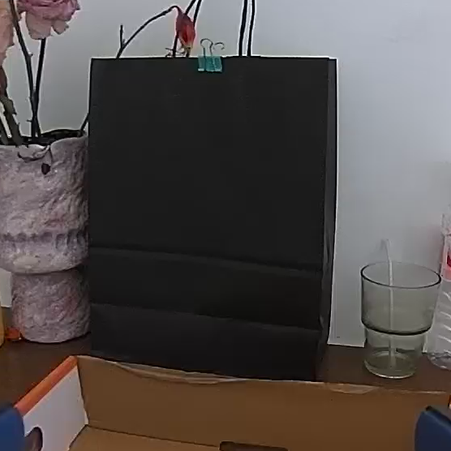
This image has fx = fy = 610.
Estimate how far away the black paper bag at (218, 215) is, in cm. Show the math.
True size ≈ 25.6 cm
Edge pixels: (89, 212), (334, 218)
Size in the image = √((334 − 89)² + (218 − 212)²) = 245 px
Depth = focal length × true size ÷ size in the image = 610 × 25.6 ÷ 245 = 63.7 cm
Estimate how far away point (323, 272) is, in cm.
57.5
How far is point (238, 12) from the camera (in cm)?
62.4
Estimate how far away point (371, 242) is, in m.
0.673
